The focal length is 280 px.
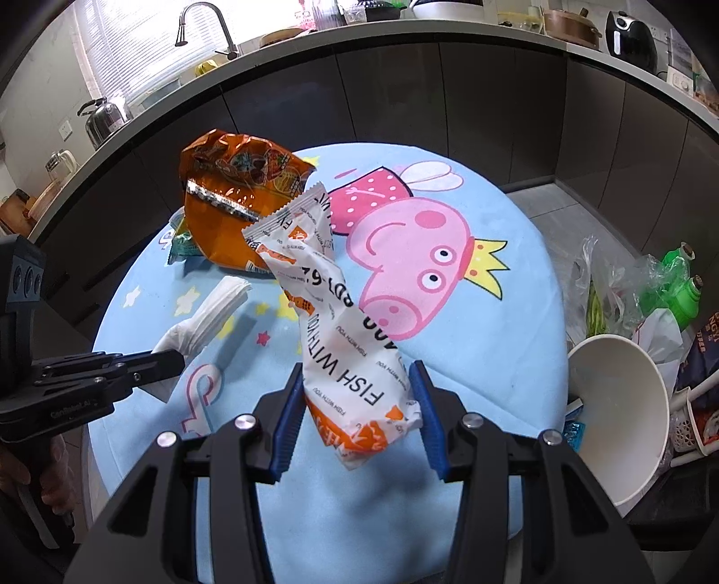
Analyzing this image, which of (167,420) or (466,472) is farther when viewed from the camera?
(167,420)

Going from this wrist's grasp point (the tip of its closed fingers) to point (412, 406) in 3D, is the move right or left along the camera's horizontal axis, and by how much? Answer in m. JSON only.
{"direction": "right", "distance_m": 0.018}

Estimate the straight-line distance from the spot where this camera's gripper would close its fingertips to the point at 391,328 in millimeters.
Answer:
62

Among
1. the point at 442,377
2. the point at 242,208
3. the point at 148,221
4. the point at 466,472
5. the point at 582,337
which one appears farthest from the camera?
the point at 148,221

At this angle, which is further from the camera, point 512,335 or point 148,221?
point 148,221

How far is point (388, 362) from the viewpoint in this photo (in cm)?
10.8

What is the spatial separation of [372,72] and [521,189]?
924mm

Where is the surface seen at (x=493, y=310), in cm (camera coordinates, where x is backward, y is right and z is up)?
(-17.5, 9.1, -0.8)

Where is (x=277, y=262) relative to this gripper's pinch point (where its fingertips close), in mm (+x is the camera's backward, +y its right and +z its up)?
(-7, -44, 55)

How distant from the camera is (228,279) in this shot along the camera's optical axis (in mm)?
191

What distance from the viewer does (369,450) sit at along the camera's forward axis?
84 millimetres

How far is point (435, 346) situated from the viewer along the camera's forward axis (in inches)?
6.72

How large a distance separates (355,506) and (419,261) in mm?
180

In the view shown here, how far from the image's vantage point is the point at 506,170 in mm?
1014

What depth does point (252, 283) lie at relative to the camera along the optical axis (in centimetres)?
24.4

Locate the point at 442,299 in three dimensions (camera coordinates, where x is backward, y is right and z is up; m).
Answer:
(-0.190, 0.058, 0.000)

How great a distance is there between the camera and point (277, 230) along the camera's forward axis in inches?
5.79

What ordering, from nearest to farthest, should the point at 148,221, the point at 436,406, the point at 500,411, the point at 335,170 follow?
the point at 436,406 → the point at 500,411 → the point at 335,170 → the point at 148,221

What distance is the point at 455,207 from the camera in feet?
0.808

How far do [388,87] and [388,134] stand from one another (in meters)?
0.168

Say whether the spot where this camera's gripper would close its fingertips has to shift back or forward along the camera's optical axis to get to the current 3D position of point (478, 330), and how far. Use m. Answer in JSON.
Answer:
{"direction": "forward", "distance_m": 0.040}

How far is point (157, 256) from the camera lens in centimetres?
33.1

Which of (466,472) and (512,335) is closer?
(466,472)

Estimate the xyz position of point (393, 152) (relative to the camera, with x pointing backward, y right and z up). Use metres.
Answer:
(-0.344, 0.046, 0.202)

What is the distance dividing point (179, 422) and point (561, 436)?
24.1 cm

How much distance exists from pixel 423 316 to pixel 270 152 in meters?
0.177

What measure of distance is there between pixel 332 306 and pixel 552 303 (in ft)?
0.524
